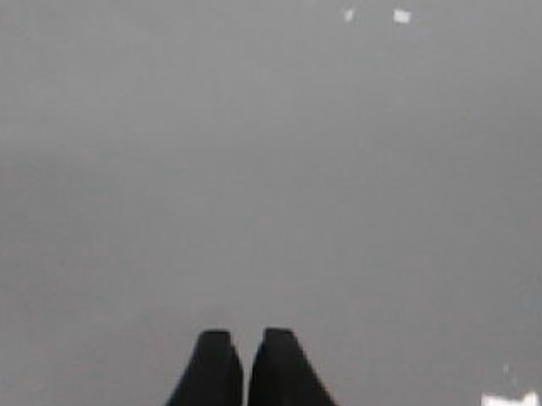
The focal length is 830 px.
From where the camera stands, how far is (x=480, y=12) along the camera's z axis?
178mm

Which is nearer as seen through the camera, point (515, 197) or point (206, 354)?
point (206, 354)

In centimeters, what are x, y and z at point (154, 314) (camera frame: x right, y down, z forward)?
(-2.4, 2.3, 17.1)

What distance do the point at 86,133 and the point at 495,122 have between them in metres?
0.087

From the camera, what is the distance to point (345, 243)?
0.565ft

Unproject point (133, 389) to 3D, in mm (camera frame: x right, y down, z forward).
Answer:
(-28, 37, 169)

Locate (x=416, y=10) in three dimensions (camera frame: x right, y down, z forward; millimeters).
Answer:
(31, -41, 178)

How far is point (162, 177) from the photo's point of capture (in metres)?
0.175

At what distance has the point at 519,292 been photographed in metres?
0.170

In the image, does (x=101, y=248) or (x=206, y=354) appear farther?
(x=101, y=248)

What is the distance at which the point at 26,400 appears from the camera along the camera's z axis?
16.9cm

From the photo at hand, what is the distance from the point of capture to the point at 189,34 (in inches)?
7.03

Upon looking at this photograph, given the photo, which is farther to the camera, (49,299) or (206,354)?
(49,299)

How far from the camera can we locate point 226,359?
103 mm

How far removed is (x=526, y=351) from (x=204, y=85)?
0.278 feet

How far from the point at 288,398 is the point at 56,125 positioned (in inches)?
4.06

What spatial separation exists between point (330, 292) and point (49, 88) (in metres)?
0.074

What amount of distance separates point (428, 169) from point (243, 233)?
0.041 m

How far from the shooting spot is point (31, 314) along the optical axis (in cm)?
17.2

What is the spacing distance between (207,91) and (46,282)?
0.172ft

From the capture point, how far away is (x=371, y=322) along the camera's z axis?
17.0 centimetres
